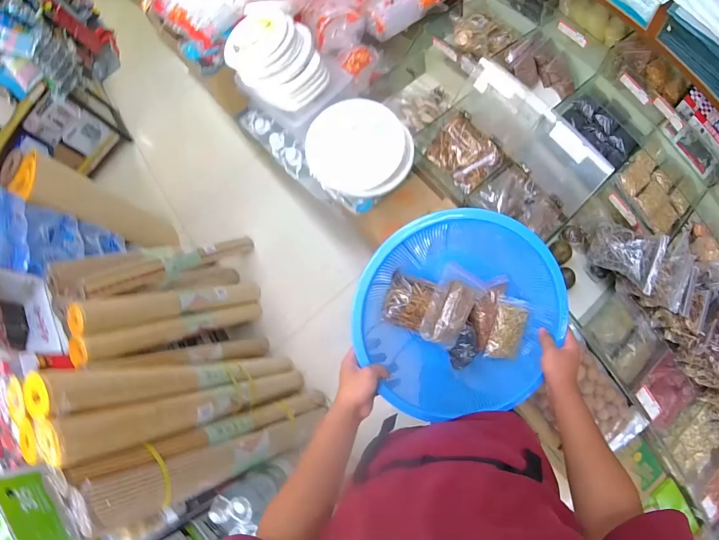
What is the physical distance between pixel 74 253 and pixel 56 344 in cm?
34.2

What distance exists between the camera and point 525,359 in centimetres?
64.2

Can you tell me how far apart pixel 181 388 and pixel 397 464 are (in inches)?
24.24

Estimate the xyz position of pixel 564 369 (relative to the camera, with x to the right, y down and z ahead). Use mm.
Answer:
(325, 152, 540)

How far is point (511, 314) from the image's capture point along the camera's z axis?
641mm

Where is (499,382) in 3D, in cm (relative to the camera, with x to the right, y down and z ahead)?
(25.0, 19.8, 64.2)

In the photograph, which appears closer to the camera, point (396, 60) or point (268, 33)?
point (268, 33)

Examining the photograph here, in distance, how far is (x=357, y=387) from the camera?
1.888ft

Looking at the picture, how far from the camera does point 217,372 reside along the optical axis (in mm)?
1035

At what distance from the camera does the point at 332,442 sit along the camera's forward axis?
510 mm

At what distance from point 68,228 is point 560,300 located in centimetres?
140.8

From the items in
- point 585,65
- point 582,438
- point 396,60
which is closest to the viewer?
point 582,438

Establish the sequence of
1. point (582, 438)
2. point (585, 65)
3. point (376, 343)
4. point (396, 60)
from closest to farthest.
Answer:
1. point (582, 438)
2. point (376, 343)
3. point (585, 65)
4. point (396, 60)

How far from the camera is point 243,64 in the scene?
74.0 cm

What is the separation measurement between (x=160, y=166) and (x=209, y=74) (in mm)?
1485

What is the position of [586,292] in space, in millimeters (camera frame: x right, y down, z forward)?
(570, 49, 862)

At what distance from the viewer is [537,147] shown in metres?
0.828

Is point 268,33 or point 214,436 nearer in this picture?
point 268,33

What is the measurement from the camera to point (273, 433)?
108.8cm

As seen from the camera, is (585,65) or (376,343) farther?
(585,65)

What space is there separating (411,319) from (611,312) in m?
0.497

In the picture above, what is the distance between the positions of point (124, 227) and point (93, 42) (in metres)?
2.223

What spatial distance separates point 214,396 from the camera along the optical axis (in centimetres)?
92.8
